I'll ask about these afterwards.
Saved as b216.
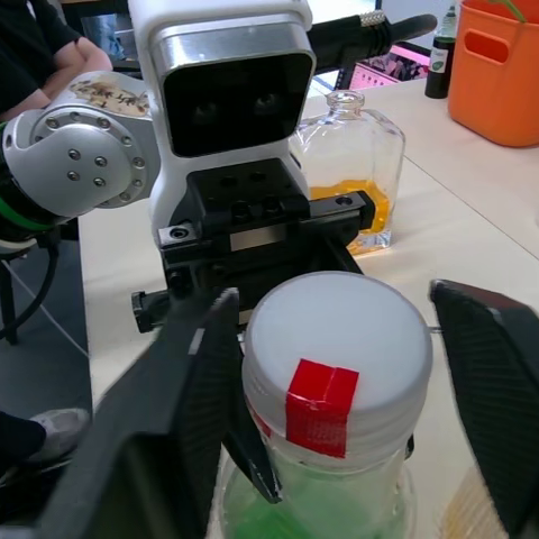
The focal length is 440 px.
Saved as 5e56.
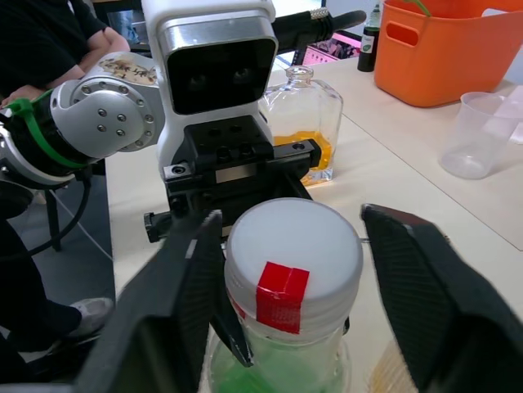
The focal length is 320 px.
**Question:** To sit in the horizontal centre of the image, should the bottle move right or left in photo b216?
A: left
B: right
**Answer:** A: left

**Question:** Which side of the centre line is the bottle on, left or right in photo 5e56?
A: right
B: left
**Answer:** A: right

